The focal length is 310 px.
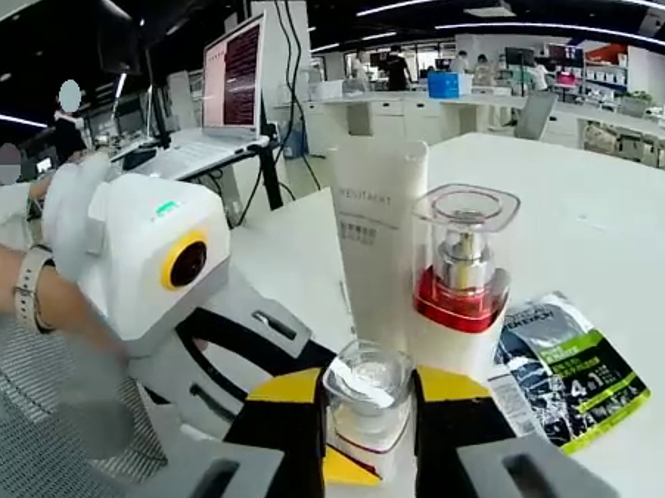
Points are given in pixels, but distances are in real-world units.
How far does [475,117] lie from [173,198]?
10.483 feet

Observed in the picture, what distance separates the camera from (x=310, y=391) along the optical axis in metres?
0.092

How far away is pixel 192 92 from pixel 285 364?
5697mm

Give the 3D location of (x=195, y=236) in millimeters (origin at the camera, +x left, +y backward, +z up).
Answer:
(54, -113, 4)

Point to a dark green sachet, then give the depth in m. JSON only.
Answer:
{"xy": [566, 373], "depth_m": 0.180}

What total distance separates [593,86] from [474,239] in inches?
211.52

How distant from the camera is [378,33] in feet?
14.814

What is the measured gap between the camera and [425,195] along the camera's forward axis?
0.121 metres

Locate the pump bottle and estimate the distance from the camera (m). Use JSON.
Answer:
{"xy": [459, 285], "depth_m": 0.114}

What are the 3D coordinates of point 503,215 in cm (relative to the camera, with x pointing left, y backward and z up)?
(-6.0, -9.8, 1.1)

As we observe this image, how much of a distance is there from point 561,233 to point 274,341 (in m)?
0.410

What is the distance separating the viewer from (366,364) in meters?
0.108

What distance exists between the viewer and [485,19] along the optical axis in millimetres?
3878

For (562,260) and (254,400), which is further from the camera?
(562,260)

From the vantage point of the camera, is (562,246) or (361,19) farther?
(361,19)

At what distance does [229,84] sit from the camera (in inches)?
21.99

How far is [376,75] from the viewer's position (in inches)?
173.45

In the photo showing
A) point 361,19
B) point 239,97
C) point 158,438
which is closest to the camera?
point 158,438

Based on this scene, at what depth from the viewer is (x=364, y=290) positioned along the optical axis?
162 millimetres
